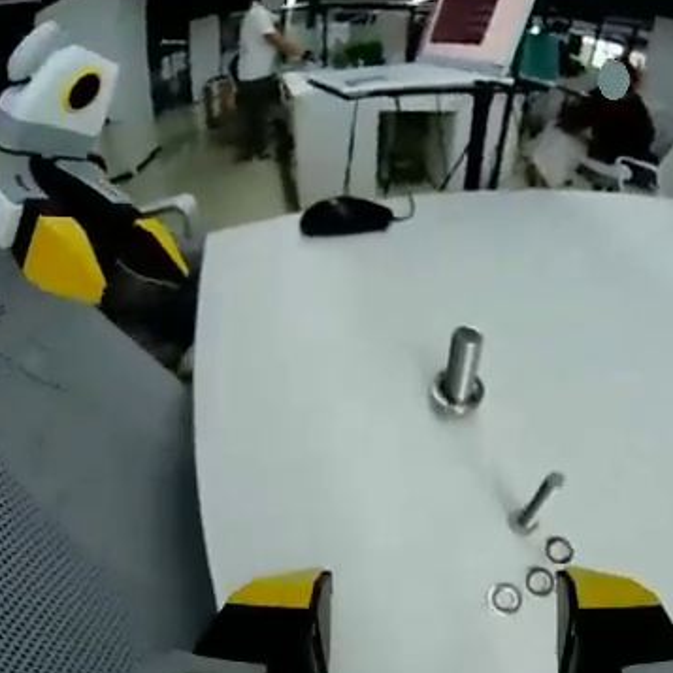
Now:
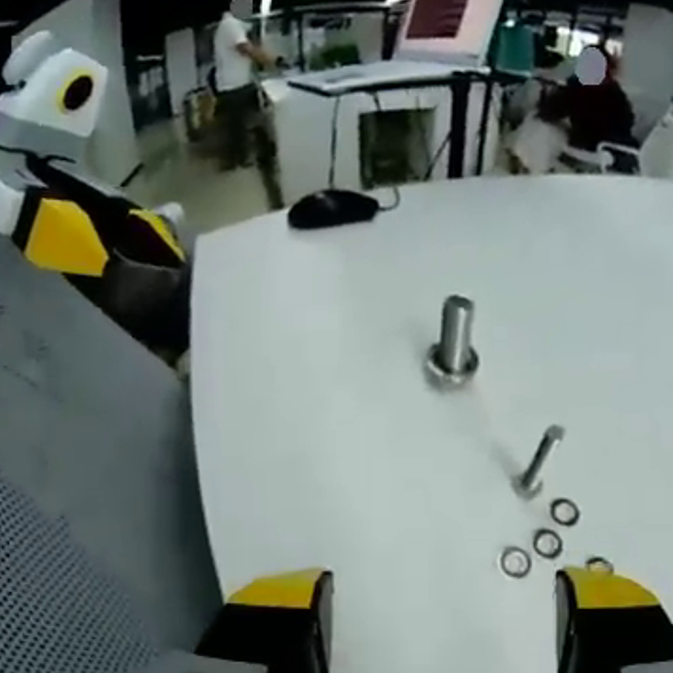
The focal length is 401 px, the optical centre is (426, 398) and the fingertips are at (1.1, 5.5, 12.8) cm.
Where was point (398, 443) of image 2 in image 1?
[398, 471]
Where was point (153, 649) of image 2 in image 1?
[150, 651]
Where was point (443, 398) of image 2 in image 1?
[446, 427]
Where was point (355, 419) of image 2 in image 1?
[356, 442]
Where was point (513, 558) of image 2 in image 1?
[505, 594]
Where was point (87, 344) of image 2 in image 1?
[88, 347]
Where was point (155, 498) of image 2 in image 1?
[153, 502]
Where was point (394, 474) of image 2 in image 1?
[393, 502]
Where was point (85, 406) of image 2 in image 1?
[85, 413]
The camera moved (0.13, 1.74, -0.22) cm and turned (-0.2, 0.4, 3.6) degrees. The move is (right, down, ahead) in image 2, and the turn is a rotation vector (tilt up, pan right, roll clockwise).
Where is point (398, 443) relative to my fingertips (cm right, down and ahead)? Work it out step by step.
Match in image 1: (398, 471)
Lens distortion: small
With the camera's turn undone = (398, 471) rotated by (0.2, -0.4, -3.6) degrees = (400, 471)
Shift in y = 471 − 443 = 28 px
Pixels from centre = 471 − 398 = 73 px
Depth = (focal length × move down − pixels from centre × move ahead) / shift = (401 × 1.74 − 73 × (-0.22)) / 28 = (697.74 − (-16.06)) / 28 = 713.8 / 28 = 25.5 cm
Right of the camera = (x − centre x) × depth / focal length = (398 − 426) × 25.5 / 401 = -1.8 cm
Down from the camera = (y − centre y) × depth / focal length = (443 − 398) × 25.5 / 401 = 2.9 cm
Offset = (right, down, depth) − fingertips = (-1.8, 2.9, 25.5) − (1.1, 5.5, 12.8) = (-2.9, -2.6, 12.7) cm
Between the fingers? no
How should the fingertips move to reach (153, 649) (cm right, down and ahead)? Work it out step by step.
Match in image 1: (150, 651)
Lens distortion: too large to triangulate
Estimated depth ≈ 14.3 cm
Right of the camera ≈ -14.5 cm
Down from the camera ≈ 13.3 cm
Offset = (right, down, depth) − fingertips = (-14.5, 13.3, 14.3) − (1.1, 5.5, 12.8) = (-15.6, 7.8, 1.5) cm
Between the fingers? no
